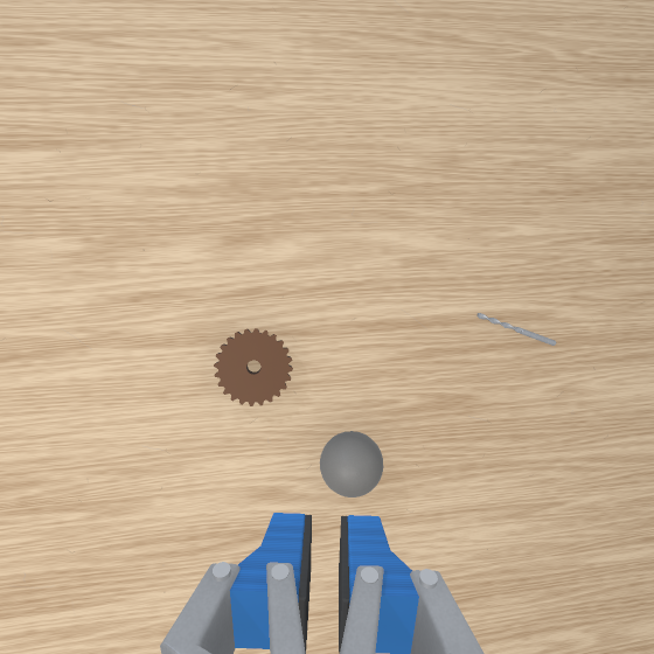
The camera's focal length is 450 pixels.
left or right from the fingertips to the ball	Right.
end effector aim correction toward the spot at (509,548)	Right by 13 cm / down by 15 cm.
the drill bit left/right of gripper	Right.
fingertip plane to the spot at (438,364)	17 cm.
nearest to gripper (the spot at (445,50) | the gear)	The gear.
the spot at (438,364) offset left or right of the jaws	Right by 7 cm.
